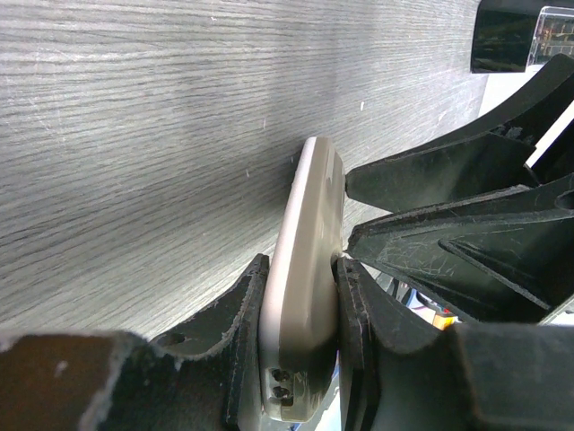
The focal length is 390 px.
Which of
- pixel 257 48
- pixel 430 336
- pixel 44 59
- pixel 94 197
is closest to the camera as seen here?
pixel 430 336

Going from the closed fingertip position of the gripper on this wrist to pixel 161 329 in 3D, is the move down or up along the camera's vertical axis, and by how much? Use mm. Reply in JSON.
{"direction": "down", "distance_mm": 26}

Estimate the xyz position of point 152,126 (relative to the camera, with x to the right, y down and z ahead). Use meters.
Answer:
(-0.042, -0.028, 0.125)

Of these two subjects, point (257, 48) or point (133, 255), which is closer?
point (133, 255)

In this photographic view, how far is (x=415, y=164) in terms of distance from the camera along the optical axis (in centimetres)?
18.5

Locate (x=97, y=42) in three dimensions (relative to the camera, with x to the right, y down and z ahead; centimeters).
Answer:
(-4.9, -4.5, 10.4)

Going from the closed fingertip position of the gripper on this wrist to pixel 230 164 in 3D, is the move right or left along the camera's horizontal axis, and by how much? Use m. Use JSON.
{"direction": "left", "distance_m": 0.031}

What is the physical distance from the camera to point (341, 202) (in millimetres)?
171

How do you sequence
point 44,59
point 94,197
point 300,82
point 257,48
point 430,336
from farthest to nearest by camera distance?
point 300,82 > point 257,48 > point 94,197 > point 44,59 > point 430,336

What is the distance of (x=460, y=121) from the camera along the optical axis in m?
0.540

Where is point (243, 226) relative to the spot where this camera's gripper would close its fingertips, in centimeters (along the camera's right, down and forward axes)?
(-2.8, -1.3, 3.2)

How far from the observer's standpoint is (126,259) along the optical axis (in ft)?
0.434

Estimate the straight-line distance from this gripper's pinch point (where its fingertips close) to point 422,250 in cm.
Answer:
4.7

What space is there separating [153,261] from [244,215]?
0.160 ft

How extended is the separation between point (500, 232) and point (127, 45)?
0.141 m

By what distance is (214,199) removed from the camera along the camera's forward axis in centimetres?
15.9

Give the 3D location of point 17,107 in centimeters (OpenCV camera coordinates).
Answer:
(-6.2, -2.5, 9.4)

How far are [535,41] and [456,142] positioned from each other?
0.368 m

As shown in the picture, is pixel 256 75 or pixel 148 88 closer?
pixel 148 88

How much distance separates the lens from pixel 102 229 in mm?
121

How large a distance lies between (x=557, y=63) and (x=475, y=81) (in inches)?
16.91

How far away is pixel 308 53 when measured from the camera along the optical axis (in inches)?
7.19

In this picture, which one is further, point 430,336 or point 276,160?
point 276,160

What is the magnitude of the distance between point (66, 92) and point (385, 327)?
0.096m

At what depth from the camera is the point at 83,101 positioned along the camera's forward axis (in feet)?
0.346

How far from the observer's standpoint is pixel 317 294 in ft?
0.358

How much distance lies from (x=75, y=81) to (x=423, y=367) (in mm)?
105
